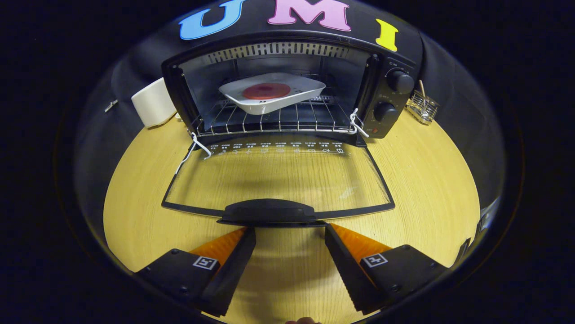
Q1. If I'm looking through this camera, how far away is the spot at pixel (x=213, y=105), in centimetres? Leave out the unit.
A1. 22

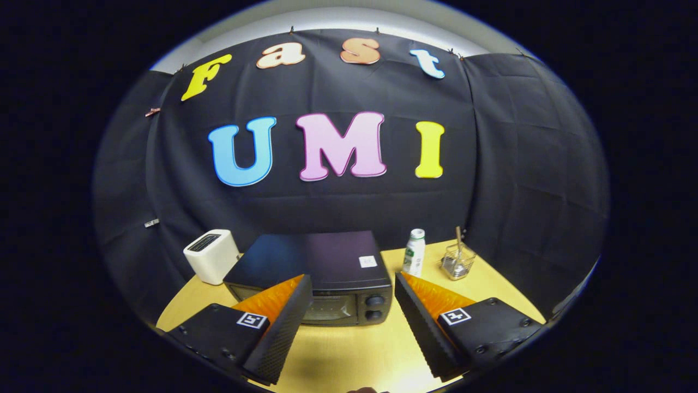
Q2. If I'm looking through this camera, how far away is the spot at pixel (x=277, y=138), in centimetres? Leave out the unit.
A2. 62

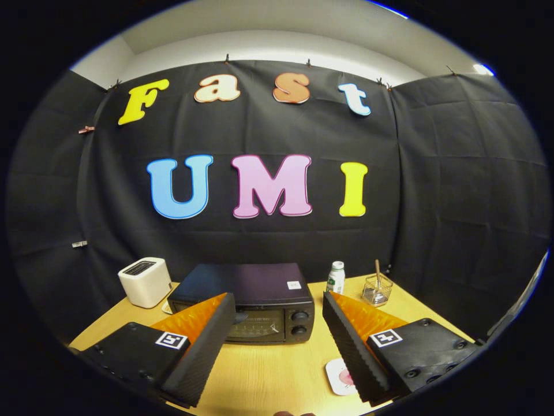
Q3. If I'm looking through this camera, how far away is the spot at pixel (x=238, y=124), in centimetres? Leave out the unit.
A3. 80

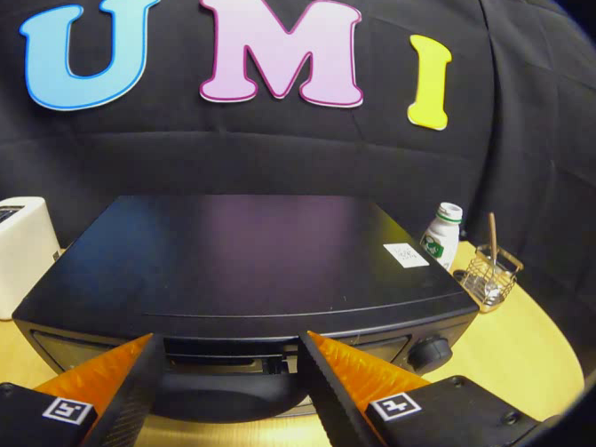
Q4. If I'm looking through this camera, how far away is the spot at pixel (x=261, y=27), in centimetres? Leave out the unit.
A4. 47

